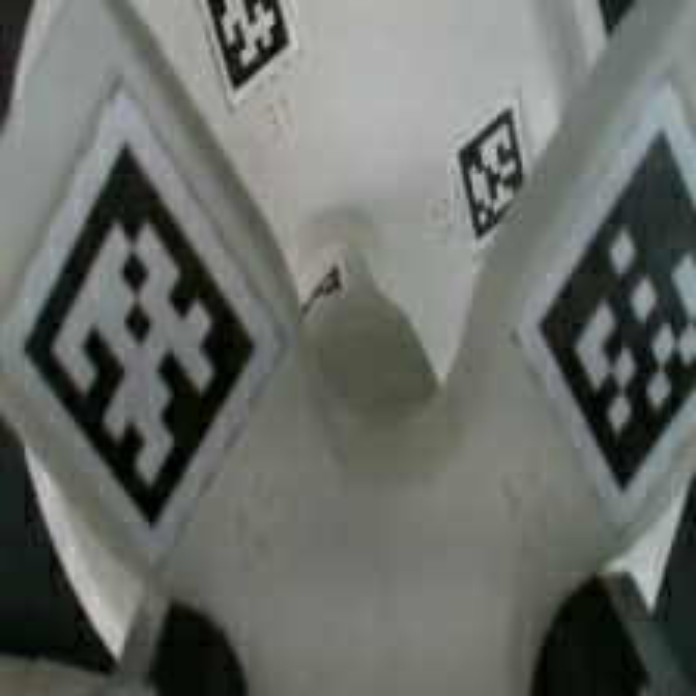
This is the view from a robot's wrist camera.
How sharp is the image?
Soft and slightly blurry
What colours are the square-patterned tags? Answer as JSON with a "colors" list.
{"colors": ["black", "white"]}
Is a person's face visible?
No, there is no face in the photo.
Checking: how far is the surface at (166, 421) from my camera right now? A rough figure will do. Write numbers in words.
sixty millimetres
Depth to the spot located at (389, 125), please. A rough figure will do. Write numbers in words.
one hundred sixty-seven millimetres
